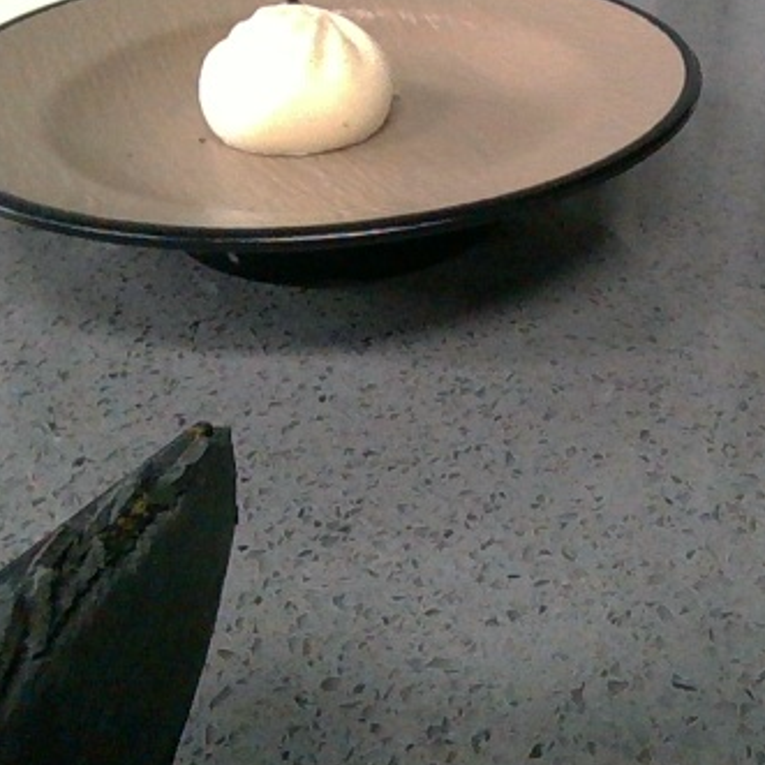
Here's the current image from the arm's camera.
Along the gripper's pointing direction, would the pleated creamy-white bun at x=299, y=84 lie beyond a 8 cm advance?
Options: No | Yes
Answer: Yes
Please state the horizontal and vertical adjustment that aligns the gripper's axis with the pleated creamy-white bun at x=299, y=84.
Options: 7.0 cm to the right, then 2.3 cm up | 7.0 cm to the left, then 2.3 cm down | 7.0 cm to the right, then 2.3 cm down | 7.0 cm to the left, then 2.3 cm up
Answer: 7.0 cm to the left, then 2.3 cm down
